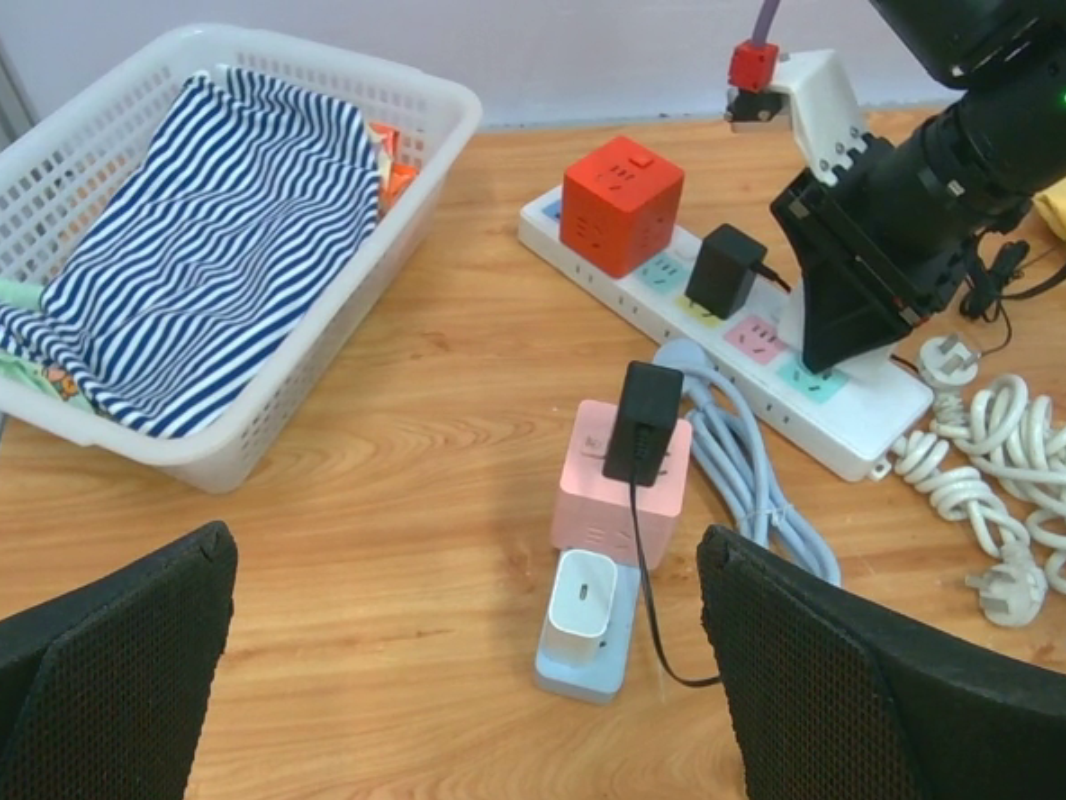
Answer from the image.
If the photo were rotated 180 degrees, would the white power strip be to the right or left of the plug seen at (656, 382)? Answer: left
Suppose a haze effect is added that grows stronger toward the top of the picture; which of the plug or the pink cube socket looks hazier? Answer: the plug
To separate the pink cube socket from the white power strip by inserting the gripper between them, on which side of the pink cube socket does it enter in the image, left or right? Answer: right
